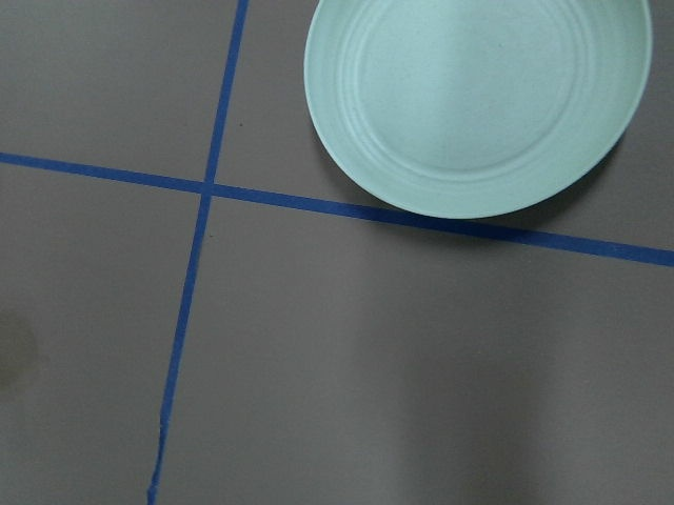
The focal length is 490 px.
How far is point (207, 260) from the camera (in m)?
0.410
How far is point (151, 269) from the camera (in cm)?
42.5
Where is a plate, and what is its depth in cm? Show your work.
Pixel: (457, 107)
Endpoints: (310, 108), (636, 108)
Span in pixels = 636 - 310 = 326 px
Physical span ≈ 21.4 cm
Depth = focal length * physical span / span in pixels = 490 * 21.4 / 326 = 32.2 cm
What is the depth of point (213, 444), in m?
0.398
